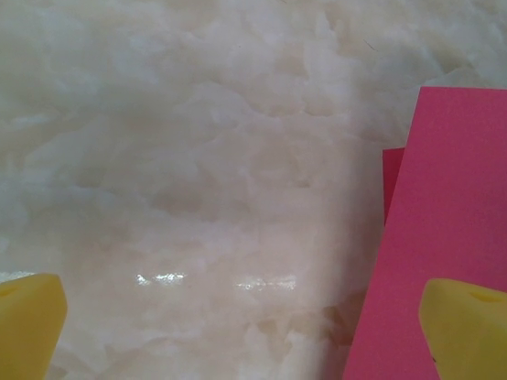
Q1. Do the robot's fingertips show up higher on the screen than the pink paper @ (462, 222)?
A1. no

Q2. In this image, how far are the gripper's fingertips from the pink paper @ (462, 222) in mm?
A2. 109 mm

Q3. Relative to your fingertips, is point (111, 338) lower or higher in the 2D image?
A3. lower

